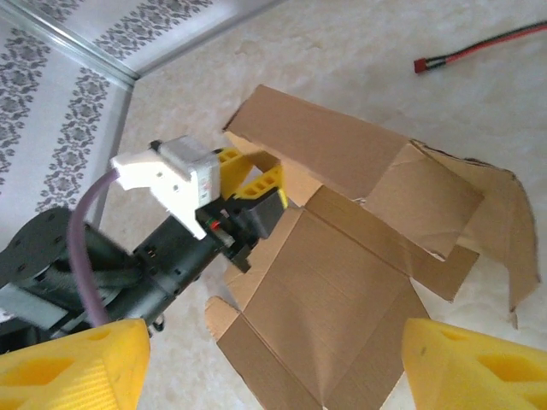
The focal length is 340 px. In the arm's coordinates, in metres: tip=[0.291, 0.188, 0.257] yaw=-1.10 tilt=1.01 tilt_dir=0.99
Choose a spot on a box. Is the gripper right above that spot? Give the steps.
Box: pixel (394, 211)
Going straight down, the gripper lands at: (457, 337)
Offset right in the image ≈ 0.013 m, ignoring height (the point only appears left of the landing spot because of the viewpoint)
Offset up in the image ≈ 0.058 m
Image right, in the arm's axes = (cos(yaw), sin(yaw)) = (cos(-1.10), sin(-1.10)) = (0.454, -0.891)
Image up, in the arm's axes = (-sin(yaw), cos(yaw)) = (0.891, 0.454)
Move = offset right × image right + offset up × image up = 0.013 × (0.454, -0.891) + 0.058 × (0.891, 0.454) = (0.058, 0.015) m
Goal = tip + move = (0.291, 0.188) + (0.058, 0.015) = (0.349, 0.203) m
Length of the move = √(0.058² + 0.015²) = 0.060 m
Lined up (within 0.02 m)? 0.060 ≥ 0.02, so no
